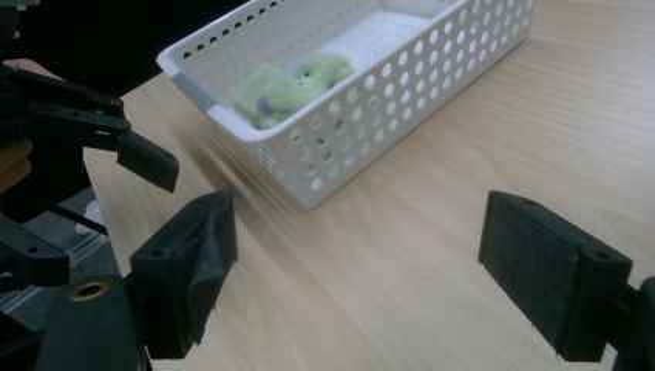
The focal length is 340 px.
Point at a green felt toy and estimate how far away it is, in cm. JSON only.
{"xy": [280, 90], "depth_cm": 26.9}
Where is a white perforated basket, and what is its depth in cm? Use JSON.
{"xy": [419, 45], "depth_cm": 22.1}
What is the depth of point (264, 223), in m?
0.252
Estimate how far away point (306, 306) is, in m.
0.201
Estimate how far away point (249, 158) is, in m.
0.307
